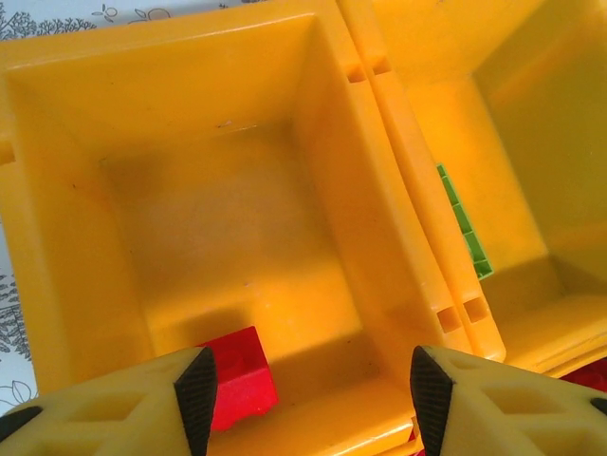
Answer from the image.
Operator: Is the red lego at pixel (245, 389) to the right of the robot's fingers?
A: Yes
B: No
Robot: B
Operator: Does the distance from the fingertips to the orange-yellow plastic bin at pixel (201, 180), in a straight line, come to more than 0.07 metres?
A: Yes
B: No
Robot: A
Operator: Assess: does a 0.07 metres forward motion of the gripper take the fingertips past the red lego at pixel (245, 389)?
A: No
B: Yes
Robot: B
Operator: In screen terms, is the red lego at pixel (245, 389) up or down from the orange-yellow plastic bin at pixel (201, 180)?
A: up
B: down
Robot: B
